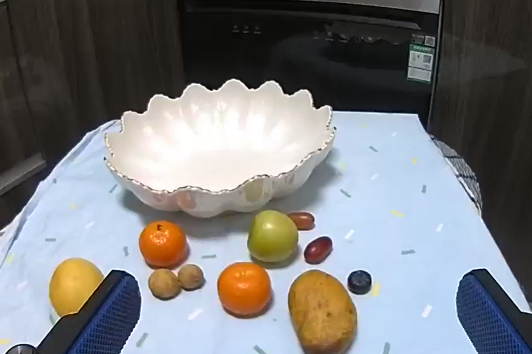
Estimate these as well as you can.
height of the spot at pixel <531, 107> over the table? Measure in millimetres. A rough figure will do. 45 mm
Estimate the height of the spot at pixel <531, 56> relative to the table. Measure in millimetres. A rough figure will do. 131 mm
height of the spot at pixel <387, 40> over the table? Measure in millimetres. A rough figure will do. 113 mm
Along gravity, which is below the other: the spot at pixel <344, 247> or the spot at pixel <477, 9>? The spot at pixel <344, 247>
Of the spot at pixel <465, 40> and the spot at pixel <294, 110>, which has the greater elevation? The spot at pixel <465, 40>
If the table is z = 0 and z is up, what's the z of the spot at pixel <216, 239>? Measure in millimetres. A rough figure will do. 0 mm
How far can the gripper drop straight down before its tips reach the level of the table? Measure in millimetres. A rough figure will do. 160 mm
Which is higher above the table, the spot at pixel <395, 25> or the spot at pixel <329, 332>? The spot at pixel <395, 25>
